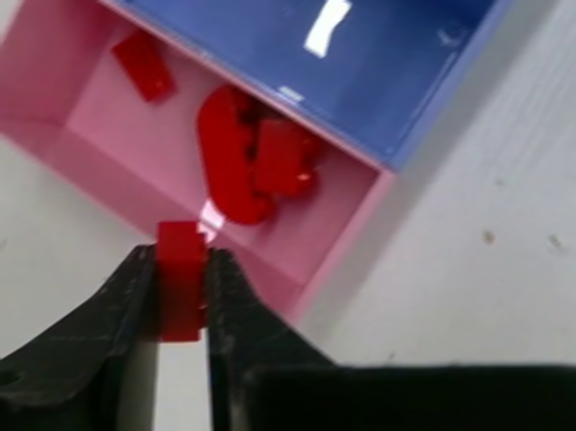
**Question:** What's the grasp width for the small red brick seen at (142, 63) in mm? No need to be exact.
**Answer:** about 20 millimetres

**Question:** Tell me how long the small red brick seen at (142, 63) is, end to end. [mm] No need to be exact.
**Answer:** about 35 millimetres

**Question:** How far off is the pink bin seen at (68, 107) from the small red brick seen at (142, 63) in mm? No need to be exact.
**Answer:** about 50 millimetres

